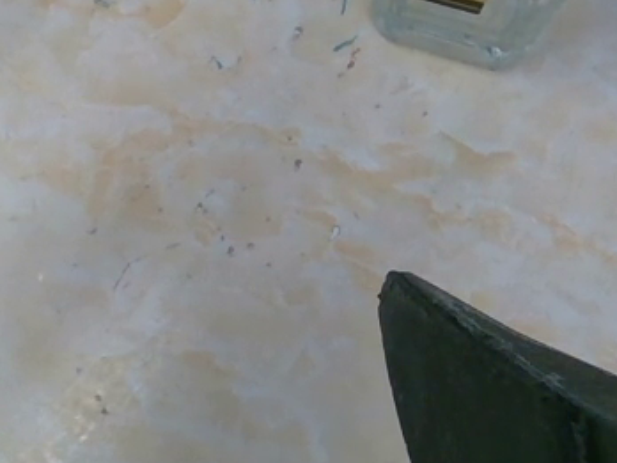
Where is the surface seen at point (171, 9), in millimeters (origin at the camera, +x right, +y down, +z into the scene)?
(-58, -94, 316)

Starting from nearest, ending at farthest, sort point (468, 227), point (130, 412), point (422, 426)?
point (422, 426), point (130, 412), point (468, 227)

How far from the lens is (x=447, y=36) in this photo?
0.295 m

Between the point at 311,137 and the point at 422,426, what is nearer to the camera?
the point at 422,426

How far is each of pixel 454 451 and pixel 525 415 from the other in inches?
0.99

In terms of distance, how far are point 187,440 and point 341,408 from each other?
56 mm

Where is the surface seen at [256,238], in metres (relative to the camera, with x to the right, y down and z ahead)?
(-0.021, 0.003, 0.296)

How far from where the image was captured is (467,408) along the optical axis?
11.5cm

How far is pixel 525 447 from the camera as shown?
0.323 feet

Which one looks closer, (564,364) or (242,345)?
(564,364)

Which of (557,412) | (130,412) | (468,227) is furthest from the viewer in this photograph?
(468,227)

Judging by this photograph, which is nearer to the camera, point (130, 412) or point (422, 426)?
point (422, 426)

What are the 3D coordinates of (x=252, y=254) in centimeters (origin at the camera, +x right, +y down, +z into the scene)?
(-2.2, 0.9, 29.4)

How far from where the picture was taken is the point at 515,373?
0.102 m

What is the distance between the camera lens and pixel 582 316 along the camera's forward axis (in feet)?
0.964

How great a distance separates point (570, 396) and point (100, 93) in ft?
0.829

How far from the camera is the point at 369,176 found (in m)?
0.303

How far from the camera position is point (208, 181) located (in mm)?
300

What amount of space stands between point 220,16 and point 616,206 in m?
0.168

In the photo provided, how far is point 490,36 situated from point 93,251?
0.168m

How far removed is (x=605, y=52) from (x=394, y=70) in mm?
80

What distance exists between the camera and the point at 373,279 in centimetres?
29.4

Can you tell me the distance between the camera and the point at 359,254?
0.296m
